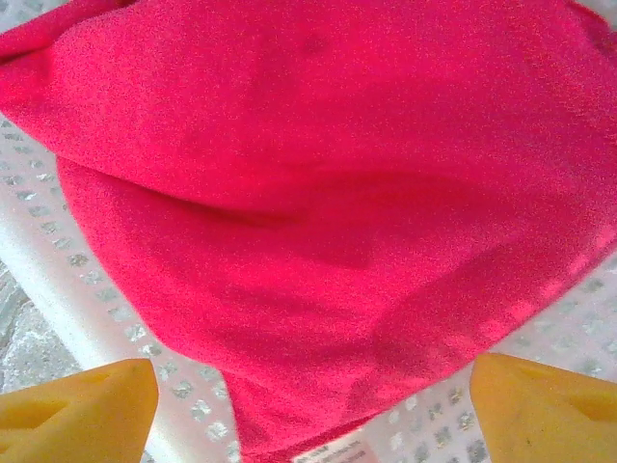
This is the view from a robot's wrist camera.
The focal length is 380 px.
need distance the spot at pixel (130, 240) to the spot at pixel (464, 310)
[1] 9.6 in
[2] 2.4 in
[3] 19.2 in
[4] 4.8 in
[4] 4.8 in

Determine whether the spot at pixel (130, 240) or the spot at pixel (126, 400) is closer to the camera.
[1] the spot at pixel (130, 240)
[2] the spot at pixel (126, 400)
[2] the spot at pixel (126, 400)

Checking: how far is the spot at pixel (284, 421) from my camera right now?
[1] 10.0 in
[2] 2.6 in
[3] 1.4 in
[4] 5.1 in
[4] 5.1 in

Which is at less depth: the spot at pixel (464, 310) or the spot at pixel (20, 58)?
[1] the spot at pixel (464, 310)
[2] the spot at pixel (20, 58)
[1] the spot at pixel (464, 310)

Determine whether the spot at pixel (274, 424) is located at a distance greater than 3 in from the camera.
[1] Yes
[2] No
[1] Yes

